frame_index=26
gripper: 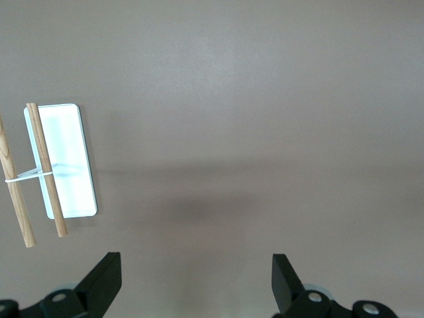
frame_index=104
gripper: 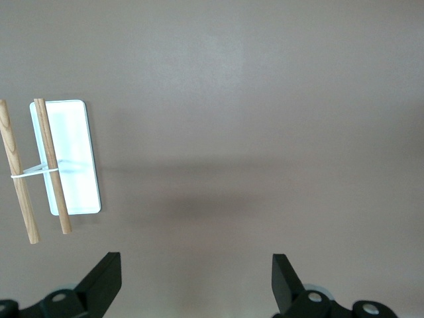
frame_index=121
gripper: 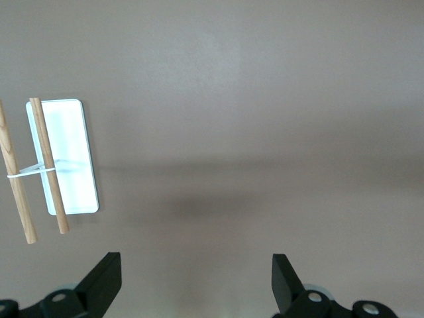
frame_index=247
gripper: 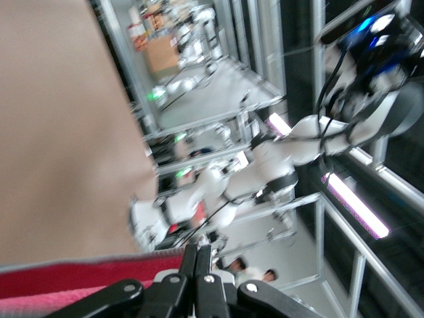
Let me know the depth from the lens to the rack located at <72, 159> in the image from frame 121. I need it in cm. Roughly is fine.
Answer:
53 centimeters
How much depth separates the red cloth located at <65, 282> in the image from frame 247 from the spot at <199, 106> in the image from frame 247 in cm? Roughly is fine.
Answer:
233 centimeters
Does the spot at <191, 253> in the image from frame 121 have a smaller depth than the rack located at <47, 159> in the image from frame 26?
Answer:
nope
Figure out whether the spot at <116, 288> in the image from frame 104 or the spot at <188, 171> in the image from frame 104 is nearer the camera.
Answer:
the spot at <116, 288> in the image from frame 104
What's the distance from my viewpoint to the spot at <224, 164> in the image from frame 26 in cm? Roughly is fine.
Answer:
55 centimeters
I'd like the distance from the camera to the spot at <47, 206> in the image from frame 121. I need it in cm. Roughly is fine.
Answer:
56 centimeters
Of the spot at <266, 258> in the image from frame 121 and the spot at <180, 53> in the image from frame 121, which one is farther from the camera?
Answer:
the spot at <266, 258> in the image from frame 121
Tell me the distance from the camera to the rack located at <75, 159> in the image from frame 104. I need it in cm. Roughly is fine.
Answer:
53 centimeters
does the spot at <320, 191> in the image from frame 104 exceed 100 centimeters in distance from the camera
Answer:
nope
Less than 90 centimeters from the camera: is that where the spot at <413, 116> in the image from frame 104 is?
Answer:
yep
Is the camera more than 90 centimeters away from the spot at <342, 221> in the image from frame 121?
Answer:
nope
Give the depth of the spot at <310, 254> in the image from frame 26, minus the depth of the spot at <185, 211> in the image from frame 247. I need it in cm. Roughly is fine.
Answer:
-43 centimeters
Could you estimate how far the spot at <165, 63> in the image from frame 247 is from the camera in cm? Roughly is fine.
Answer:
278 centimeters
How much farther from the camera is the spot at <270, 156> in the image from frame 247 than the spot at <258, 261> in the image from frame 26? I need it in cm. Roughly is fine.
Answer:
16 centimeters
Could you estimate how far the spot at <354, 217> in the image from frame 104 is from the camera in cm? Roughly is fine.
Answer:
58 centimeters
